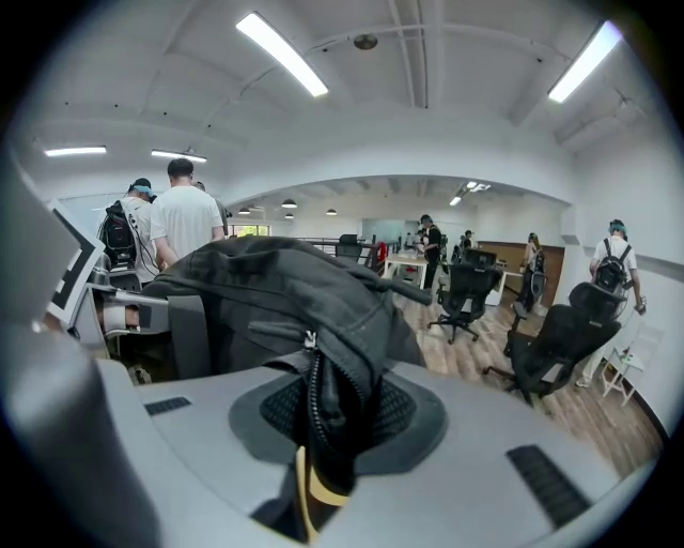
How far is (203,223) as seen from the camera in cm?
84.9

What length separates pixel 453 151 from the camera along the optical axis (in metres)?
1.935

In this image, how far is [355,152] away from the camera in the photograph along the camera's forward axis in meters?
2.552

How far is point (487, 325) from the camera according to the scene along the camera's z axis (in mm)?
2025

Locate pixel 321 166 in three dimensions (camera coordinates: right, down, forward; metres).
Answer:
(-0.445, -2.170, 2.859)

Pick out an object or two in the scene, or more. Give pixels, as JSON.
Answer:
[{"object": "backpack", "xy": [322, 412]}]

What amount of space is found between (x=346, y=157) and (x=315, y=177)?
73.0cm

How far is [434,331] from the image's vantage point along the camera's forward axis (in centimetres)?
201.5

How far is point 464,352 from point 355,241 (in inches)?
89.82

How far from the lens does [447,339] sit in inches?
70.91

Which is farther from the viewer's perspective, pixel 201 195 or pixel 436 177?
pixel 436 177

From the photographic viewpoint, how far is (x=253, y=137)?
3085 millimetres

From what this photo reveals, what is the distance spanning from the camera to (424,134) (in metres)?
2.037

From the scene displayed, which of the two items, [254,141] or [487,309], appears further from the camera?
[254,141]

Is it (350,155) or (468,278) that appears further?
(350,155)

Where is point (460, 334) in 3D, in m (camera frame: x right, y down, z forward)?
(1.620, 0.827, 1.881)

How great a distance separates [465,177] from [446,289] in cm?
183.1

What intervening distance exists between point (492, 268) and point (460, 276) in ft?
1.108
